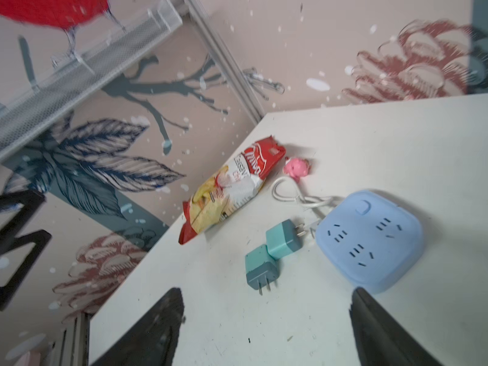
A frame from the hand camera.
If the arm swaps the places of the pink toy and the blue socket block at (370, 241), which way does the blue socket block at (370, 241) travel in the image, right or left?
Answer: left
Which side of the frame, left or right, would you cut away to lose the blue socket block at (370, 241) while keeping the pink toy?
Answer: right
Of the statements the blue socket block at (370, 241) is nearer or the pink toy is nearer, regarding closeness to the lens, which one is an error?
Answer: the pink toy is nearer
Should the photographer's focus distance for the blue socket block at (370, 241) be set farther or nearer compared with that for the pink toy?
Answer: nearer
